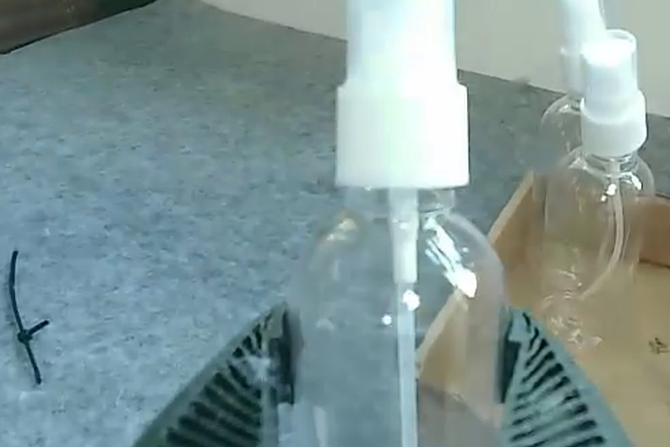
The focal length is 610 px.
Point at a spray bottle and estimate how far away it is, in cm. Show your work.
Pixel: (601, 186)
Opposite edges: (549, 178), (649, 200)
Size in the image = sqrt((649 - 549)^2 + (200 - 178)^2) = 102 px
True size: about 4.0 cm
Depth = focal length * true size / size in the image = 610 * 4.0 / 102 = 23.9 cm
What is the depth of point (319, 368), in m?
0.109
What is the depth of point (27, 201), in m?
0.394
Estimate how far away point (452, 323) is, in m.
0.110
